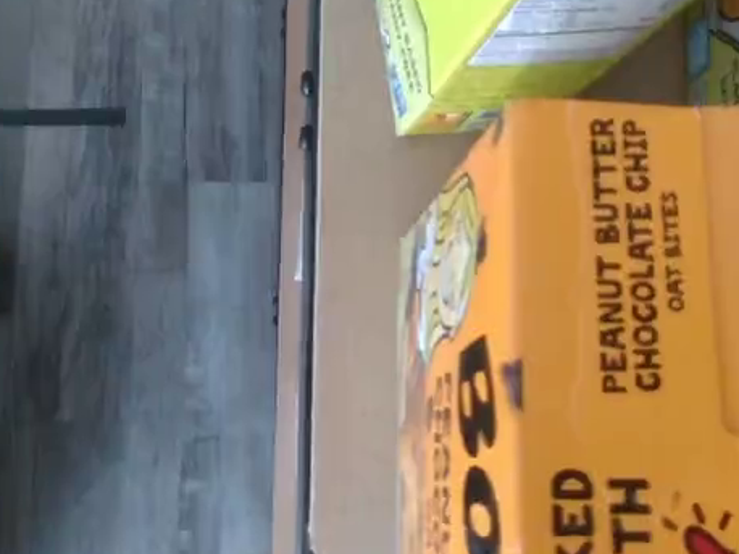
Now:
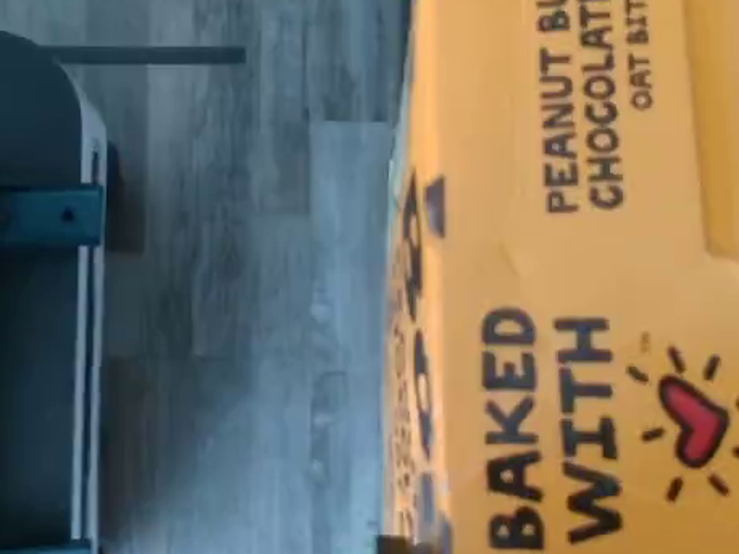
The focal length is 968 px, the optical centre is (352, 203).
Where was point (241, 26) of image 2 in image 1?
[121, 88]
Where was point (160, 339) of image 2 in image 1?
[27, 403]
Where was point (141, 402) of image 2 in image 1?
[4, 469]
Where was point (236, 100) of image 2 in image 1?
[114, 161]
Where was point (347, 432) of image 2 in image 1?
[218, 498]
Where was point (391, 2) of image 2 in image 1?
[272, 66]
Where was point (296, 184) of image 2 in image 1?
[172, 245]
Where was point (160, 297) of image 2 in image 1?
[28, 360]
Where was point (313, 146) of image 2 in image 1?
[191, 207]
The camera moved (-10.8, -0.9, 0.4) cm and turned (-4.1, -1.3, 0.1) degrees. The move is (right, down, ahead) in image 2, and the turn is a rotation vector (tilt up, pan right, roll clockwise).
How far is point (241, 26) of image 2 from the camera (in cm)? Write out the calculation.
Same point in image 1: (121, 88)
Lens distortion: small
With the camera's turn undone = (121, 88) rotated by (4.1, 1.3, -0.1) degrees = (141, 18)
Disparity in x = 141 - 241 = -100 px
Pixels from centre = 141 - 352 = -211 px
Depth = (focal length × move right - pixels from centre × move ahead) / disparity = (968 × (-10.8) - (-211) × 0.4) / (-100) = (-10454.4 - (-84.4)) / (-100) = -10370 / (-100) = 103.7 cm
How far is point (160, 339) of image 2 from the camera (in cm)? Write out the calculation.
Same point in image 1: (27, 403)
Lens distortion: small
With the camera's turn undone = (27, 403) rotated by (4.1, 1.3, -0.1) degrees = (55, 331)
Disparity in x = 55 - 160 = -105 px
Pixels from centre = 55 - 352 = -297 px
Depth = (focal length × move right - pixels from centre × move ahead) / disparity = (968 × (-10.8) - (-297) × 0.4) / (-105) = (-10454.4 - (-118.8)) / (-105) = -10335.6 / (-105) = 98.4 cm
